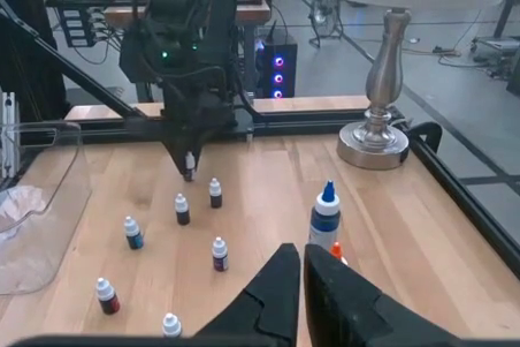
**Question:** Is the gripper going to be short of the small bottles located at (180, 208) even after moving 800 mm in the direction it points? Write 1 for yes and 0 for no.
**Answer:** 0

**Question:** Tell me the sideways distance I'd have to cover to line up with the small bottles located at (180, 208).
**Answer:** left 131 mm

